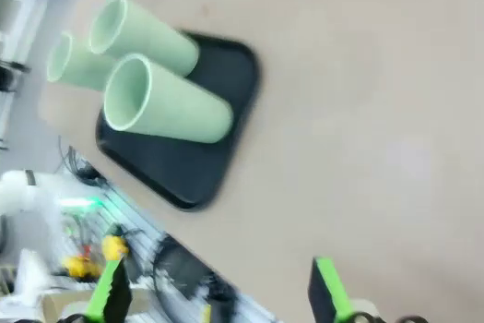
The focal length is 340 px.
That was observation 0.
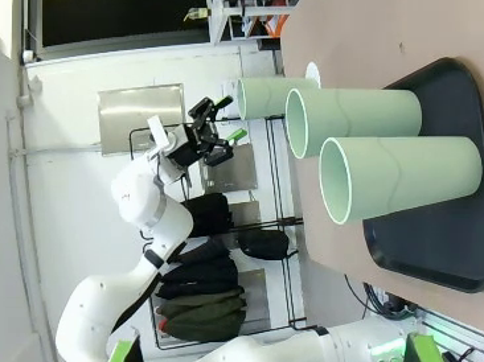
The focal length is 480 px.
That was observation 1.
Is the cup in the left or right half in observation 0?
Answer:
left
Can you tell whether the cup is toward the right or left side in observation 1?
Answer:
right
